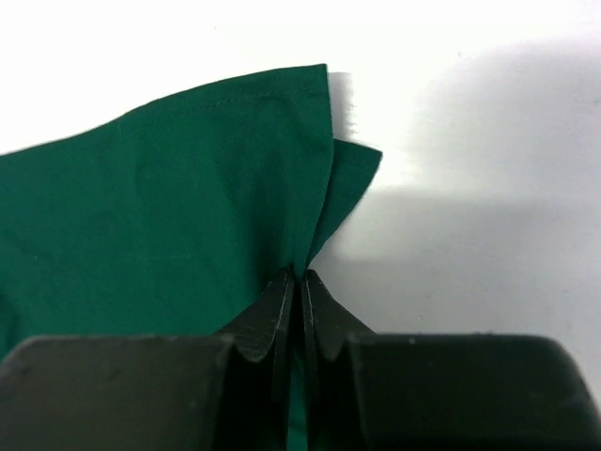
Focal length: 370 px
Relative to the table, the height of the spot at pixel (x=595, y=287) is 0 inches.
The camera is 6 inches above the table.
